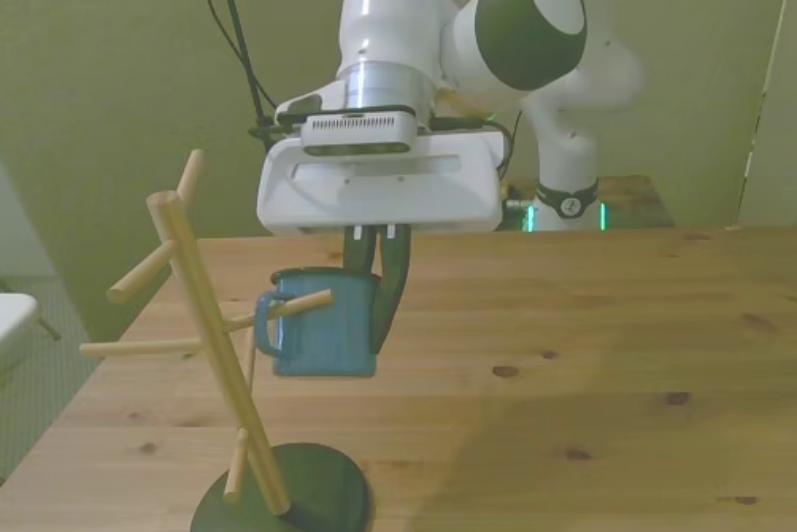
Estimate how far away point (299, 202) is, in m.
0.507
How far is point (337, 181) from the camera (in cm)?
50.7
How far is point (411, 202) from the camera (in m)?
0.494
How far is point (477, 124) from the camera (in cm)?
52.0
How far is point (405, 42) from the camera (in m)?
0.514
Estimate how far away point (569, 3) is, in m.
0.504
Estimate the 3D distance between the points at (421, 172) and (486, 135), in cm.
6.0
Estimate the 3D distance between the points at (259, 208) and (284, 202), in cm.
2.2
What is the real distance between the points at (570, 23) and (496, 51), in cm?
6.4
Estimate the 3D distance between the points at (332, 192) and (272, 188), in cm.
5.2
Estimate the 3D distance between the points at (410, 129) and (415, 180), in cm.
4.7
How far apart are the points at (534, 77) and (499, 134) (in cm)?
5.6
